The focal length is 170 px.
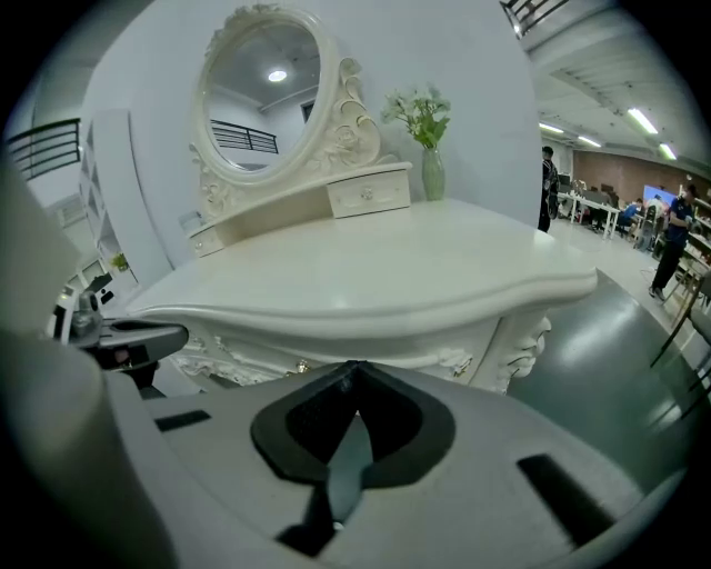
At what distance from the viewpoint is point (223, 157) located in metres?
0.401

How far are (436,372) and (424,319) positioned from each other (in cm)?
7.7

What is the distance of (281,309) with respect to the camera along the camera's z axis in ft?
0.358

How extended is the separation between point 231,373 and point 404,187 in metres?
0.527

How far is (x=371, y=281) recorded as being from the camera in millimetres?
118

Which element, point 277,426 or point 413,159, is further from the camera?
point 413,159

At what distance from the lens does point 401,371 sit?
8.8 centimetres

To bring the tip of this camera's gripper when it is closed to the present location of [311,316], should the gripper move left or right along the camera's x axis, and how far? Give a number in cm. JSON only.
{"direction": "left", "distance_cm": 2.3}

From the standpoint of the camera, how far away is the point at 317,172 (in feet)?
1.341

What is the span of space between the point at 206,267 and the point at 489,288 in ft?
1.532

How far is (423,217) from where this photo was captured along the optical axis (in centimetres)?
24.6

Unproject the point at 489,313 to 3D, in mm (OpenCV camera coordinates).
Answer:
(79, 21, 85)

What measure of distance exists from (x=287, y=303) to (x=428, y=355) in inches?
4.45

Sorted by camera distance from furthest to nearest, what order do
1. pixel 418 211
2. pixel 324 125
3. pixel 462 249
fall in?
pixel 324 125
pixel 418 211
pixel 462 249

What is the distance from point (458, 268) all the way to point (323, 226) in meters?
0.284

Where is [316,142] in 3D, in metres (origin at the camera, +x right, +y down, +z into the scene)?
(-0.116, -0.362, 0.362)

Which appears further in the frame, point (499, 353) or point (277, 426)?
point (499, 353)

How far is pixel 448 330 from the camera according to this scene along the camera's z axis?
0.091 meters

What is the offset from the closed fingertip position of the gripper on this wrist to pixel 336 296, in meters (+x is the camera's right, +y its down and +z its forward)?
(-0.009, -0.041, 0.004)

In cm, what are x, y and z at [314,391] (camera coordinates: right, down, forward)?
(-2.0, 5.1, 6.5)

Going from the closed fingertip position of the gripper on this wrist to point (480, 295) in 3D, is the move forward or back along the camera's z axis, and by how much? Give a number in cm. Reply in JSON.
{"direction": "back", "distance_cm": 2.1}

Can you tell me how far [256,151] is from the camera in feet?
1.330

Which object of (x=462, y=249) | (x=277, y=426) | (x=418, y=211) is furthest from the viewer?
(x=418, y=211)

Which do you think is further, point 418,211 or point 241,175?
point 241,175

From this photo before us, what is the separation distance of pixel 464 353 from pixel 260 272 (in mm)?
223

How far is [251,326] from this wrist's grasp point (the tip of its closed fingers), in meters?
0.083

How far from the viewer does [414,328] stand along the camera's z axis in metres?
0.089
